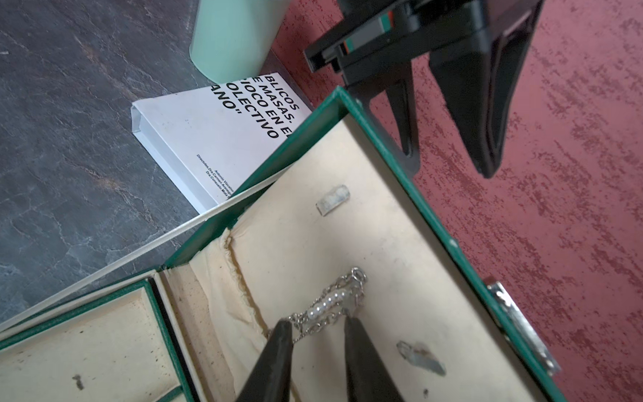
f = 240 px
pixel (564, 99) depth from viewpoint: 0.299 metres
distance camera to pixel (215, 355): 0.168 metres
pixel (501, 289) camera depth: 0.092 metres
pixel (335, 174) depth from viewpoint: 0.132 metres
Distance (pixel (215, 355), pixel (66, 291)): 0.093 metres
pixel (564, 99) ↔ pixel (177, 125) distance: 0.444 metres
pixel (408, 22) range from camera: 0.095 metres
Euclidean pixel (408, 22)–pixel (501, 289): 0.100 metres
